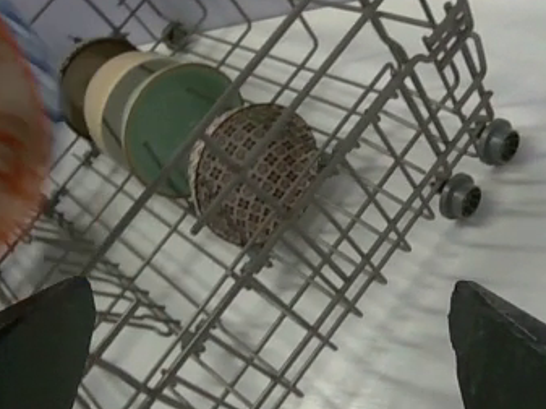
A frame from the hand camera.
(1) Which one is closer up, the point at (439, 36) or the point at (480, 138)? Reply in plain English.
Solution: Pretty sure it's the point at (439, 36).
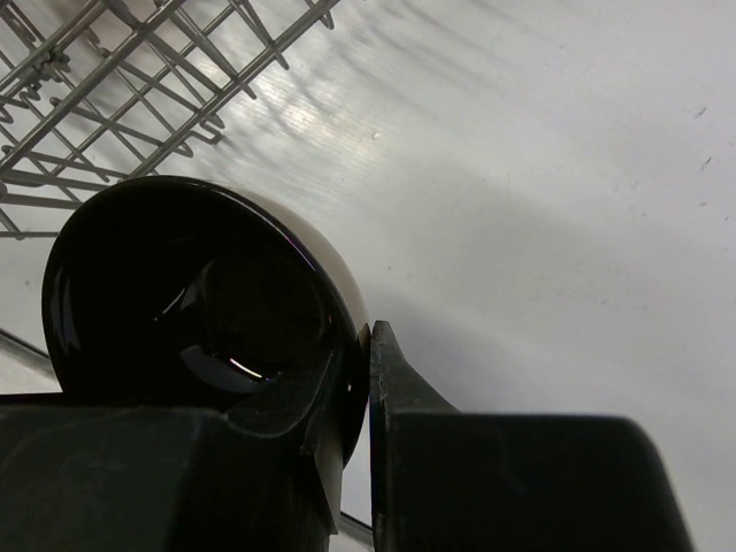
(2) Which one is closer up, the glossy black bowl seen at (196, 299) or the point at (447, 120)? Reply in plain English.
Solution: Pretty sure it's the glossy black bowl seen at (196, 299).
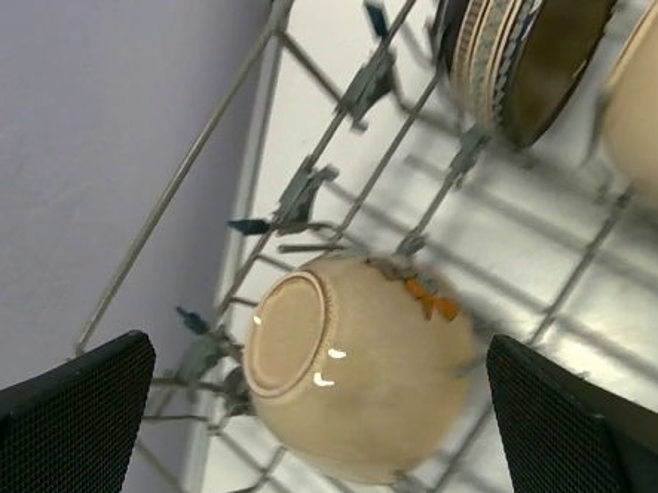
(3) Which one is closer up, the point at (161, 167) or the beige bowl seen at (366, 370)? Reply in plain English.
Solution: Pretty sure it's the beige bowl seen at (366, 370).
